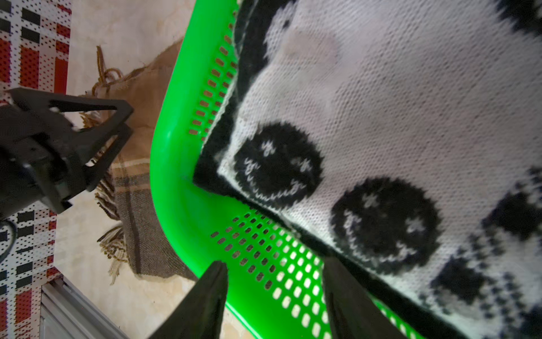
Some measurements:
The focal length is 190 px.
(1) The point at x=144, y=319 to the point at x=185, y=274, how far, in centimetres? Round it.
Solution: 15 centimetres
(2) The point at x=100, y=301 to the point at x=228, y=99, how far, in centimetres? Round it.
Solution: 45 centimetres
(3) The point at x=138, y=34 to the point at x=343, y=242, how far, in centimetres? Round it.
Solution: 38 centimetres
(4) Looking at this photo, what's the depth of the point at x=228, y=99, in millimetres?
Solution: 146 millimetres
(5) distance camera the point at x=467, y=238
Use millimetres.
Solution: 108 millimetres
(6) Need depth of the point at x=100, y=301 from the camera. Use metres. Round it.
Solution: 0.35 metres
